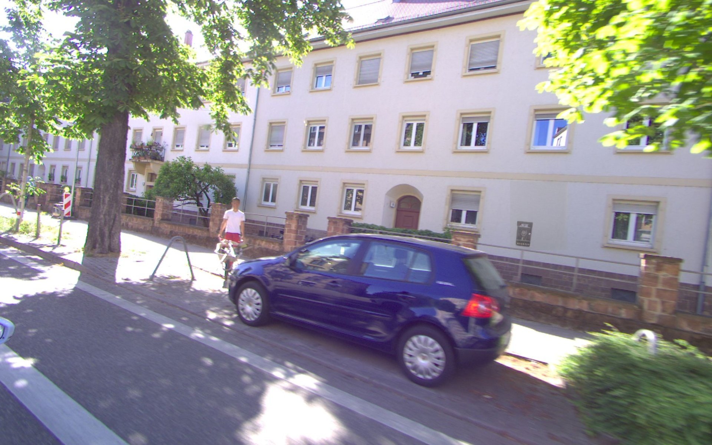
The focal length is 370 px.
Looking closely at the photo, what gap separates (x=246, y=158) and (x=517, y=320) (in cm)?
1785

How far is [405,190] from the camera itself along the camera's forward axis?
16244 millimetres

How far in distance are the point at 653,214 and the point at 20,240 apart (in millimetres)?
18286

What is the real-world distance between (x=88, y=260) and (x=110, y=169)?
2.08 m

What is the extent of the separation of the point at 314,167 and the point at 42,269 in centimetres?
1284

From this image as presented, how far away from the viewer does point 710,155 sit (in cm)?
385

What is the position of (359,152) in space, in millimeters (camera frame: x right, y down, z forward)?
(107, -3621, 17235)

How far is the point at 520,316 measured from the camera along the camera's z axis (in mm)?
7669

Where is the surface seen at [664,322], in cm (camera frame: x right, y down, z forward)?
(550, 155, 656)

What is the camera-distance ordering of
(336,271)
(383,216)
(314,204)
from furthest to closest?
(314,204), (383,216), (336,271)

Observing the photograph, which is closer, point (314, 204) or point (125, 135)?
point (125, 135)

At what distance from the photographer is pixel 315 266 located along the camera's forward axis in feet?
15.9

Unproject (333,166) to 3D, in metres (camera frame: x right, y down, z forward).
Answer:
(-1.19, -3.12, 17.96)

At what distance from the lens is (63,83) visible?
847cm

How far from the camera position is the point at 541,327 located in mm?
7141

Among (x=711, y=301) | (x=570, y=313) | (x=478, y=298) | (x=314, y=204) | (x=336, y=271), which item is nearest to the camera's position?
(x=478, y=298)

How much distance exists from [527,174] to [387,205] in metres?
5.85

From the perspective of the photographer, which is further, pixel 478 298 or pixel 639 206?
pixel 639 206

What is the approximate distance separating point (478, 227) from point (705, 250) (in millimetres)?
6550

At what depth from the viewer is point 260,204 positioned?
20.5m

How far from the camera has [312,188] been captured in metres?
18.9

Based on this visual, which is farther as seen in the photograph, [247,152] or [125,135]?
[247,152]

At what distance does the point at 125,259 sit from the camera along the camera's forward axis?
8.47 m
